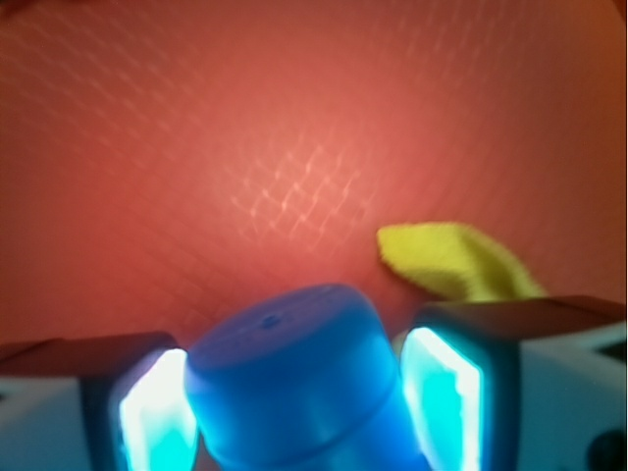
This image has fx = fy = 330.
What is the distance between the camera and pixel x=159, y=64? 115 mm
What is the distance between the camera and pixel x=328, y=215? 118 mm
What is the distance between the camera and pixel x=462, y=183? 120 mm
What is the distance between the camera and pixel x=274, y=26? 117 mm
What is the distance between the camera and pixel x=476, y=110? 121 mm
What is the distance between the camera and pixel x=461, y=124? 120 mm
